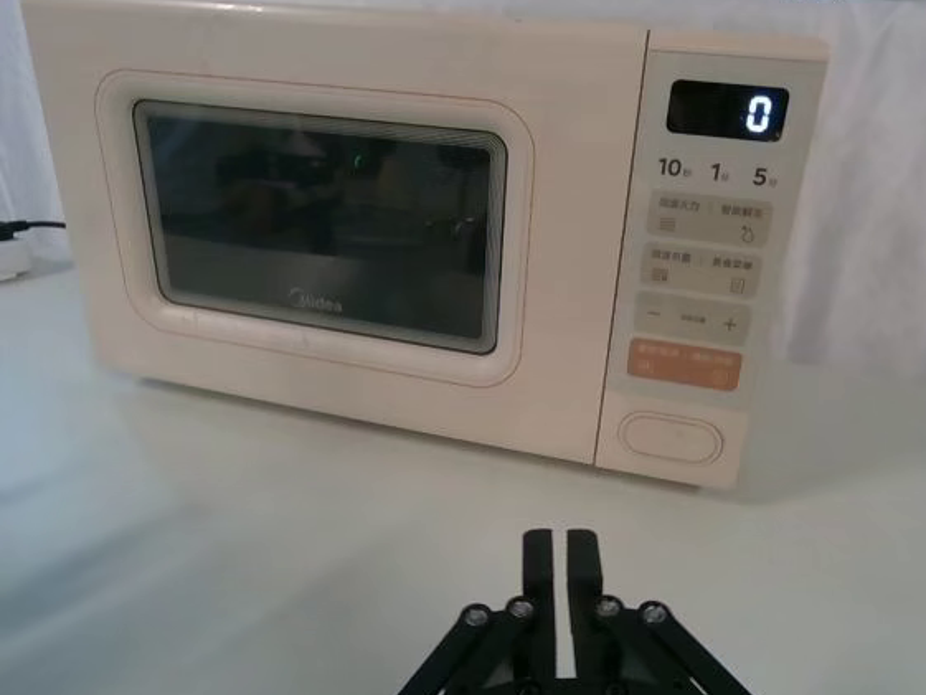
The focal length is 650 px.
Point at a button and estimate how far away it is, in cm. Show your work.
Pixel: (647, 434)
Edges: (619, 431), (722, 445)
Size in pixels = sqrt((722 - 619)^2 + (445 - 431)^2) = 104 px
Physical size: about 5.7 cm
Distance = focal length * physical size / size in pixels = 650 * 5.7 / 104 = 35.6 cm
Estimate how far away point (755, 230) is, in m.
0.313
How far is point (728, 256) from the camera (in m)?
0.320
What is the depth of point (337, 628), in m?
0.281
